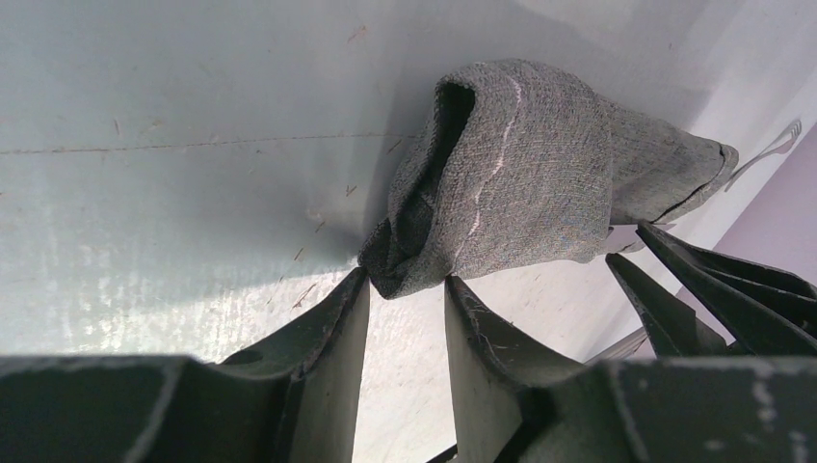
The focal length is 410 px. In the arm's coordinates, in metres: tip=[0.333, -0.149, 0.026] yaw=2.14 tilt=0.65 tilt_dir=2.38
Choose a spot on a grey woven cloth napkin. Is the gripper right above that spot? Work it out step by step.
Grey woven cloth napkin: at (537, 164)
Where the gripper would land: (406, 282)
Gap right in the image ≈ 0.046 m
Gap up in the image ≈ 0.037 m
Image right, in the arm's axes = (cos(yaw), sin(yaw)) = (cos(2.14), sin(2.14)) = (-0.539, 0.842)
Image up, in the arm's axes = (-sin(yaw), cos(yaw)) = (-0.842, -0.539)
Move = gap right * image right + gap up * image up = 0.046 * (-0.539, 0.842) + 0.037 * (-0.842, -0.539) = (-0.056, 0.019) m
New position = tip + move = (0.333, -0.149) + (-0.056, 0.019) = (0.277, -0.130) m
Length of the move = sqrt((-0.056)^2 + 0.019^2) = 0.059 m
Lined up (within 0.02 m)? 0.059 >= 0.02, so no
